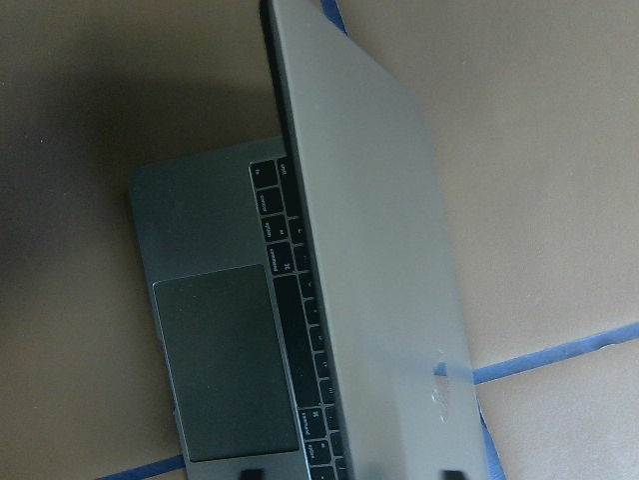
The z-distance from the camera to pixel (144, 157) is 13.5 inches.
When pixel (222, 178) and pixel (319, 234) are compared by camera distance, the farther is pixel (222, 178).
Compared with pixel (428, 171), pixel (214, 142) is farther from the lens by 2.1 inches.
